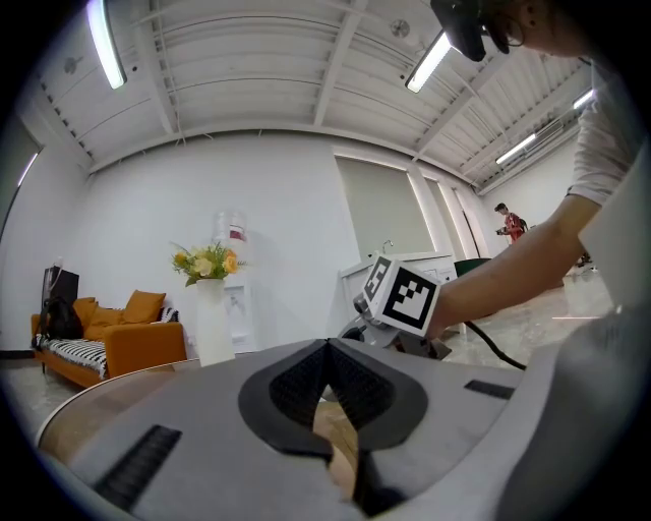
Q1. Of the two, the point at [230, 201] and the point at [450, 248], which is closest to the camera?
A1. point at [230, 201]

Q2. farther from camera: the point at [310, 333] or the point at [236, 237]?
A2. point at [310, 333]

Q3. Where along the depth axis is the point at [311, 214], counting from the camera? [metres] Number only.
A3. 1.51

